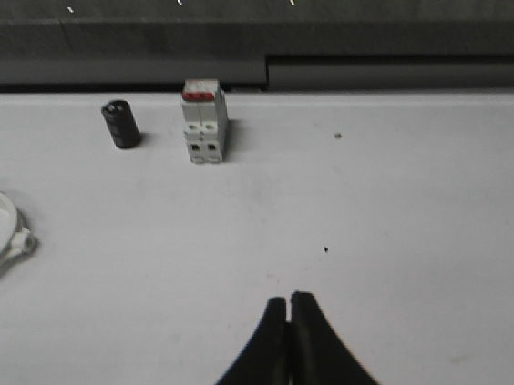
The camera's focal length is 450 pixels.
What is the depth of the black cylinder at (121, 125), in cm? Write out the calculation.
Physical size ≈ 5.3 cm
Opposite edges: (112, 101), (131, 147)
Size in the image = √((131 - 112)² + (147 - 101)²) = 50 px
Depth = focal length × physical size / size in the image = 450 × 5.3 / 50 = 47.7 cm
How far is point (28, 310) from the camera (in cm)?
36.9
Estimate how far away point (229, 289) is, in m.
0.379
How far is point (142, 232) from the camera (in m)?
0.425
